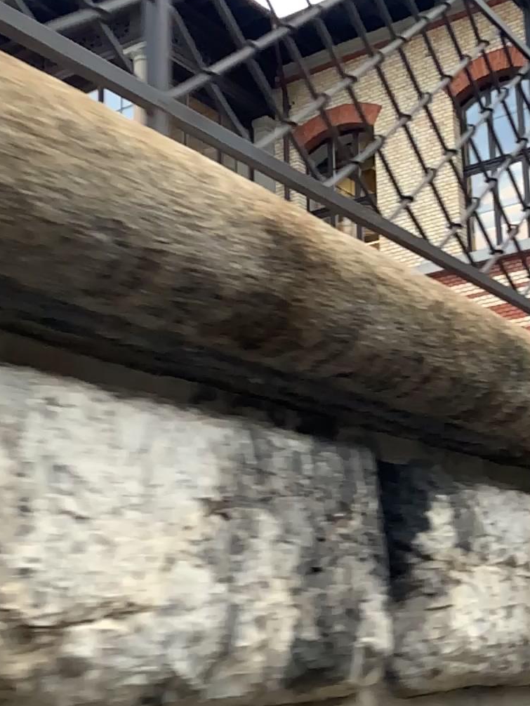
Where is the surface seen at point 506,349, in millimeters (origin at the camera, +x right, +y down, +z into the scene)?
(369, -5, 1690)

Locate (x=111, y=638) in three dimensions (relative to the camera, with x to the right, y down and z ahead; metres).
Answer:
(-0.15, 0.27, 1.09)

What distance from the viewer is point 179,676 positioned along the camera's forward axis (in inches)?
46.5

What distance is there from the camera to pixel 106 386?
124 centimetres

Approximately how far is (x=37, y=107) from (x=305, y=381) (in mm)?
623

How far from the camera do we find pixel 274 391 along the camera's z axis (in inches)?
58.8

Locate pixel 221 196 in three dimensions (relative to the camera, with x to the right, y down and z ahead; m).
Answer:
(-0.04, -0.16, 1.15)

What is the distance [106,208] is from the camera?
3.35 feet

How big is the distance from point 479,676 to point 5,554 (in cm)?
96

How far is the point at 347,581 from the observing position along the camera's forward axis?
4.75ft

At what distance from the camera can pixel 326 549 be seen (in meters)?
1.42

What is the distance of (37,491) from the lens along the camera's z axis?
1.05 metres

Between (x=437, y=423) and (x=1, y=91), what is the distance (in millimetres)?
997

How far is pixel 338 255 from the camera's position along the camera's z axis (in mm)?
1307

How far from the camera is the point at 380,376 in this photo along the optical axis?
1.49m
